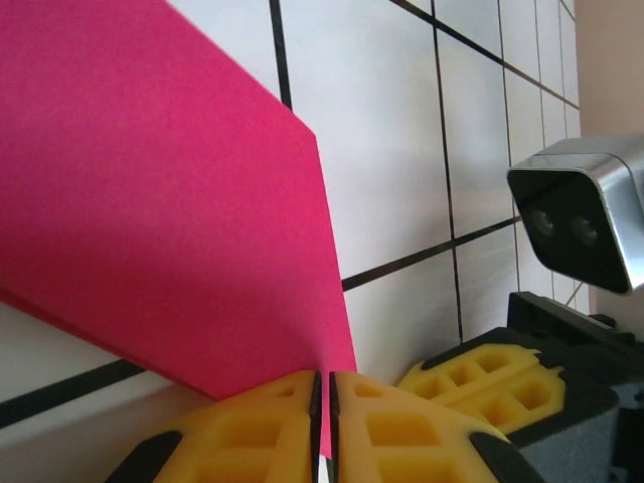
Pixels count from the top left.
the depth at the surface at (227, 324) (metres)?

0.073

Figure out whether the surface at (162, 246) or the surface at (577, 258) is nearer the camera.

surface at (162, 246)

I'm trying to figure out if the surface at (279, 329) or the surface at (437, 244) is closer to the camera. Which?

surface at (279, 329)

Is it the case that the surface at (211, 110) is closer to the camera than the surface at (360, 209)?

Yep.

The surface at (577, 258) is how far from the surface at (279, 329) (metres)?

0.101

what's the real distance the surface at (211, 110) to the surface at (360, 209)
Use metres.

0.072

